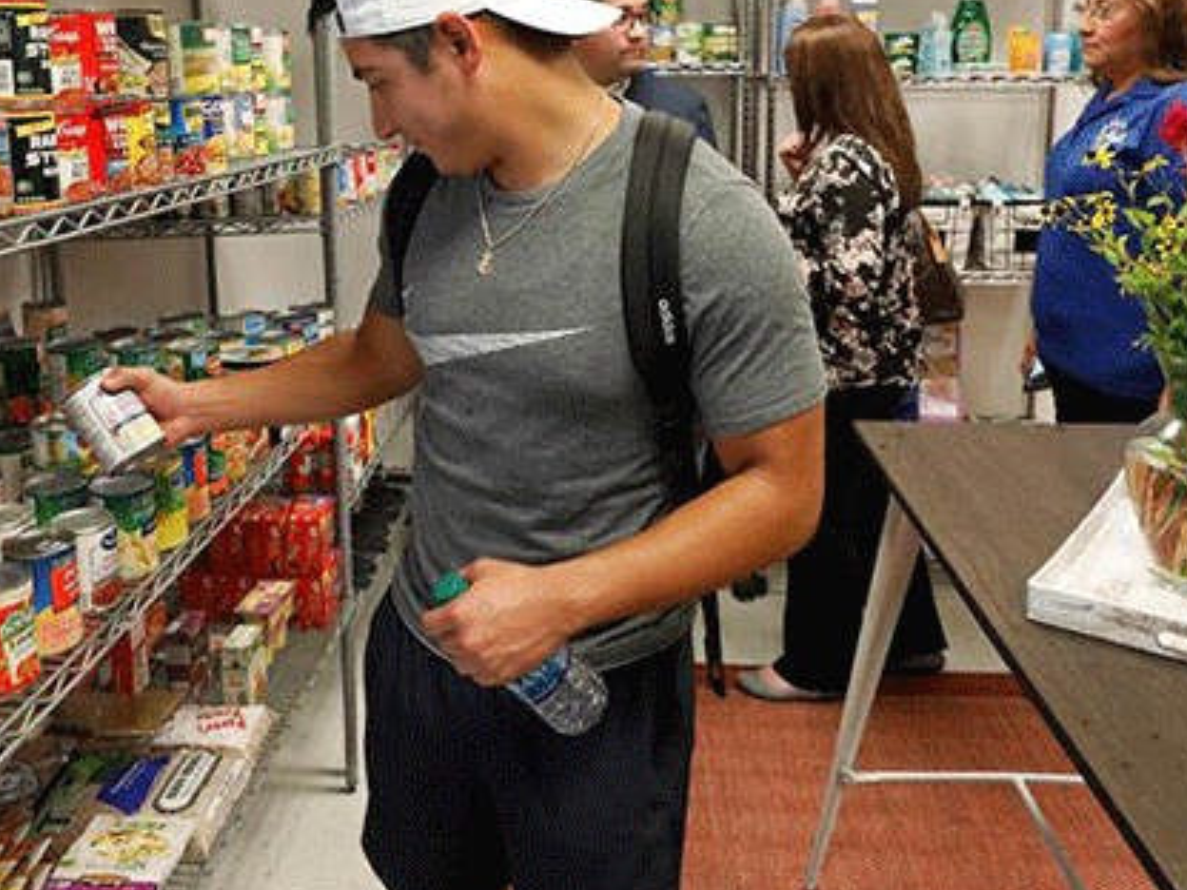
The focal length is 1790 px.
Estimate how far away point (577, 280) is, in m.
1.534
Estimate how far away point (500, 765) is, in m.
1.648
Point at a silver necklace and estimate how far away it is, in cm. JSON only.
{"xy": [535, 209], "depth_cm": 156.3}
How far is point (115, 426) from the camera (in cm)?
166.5
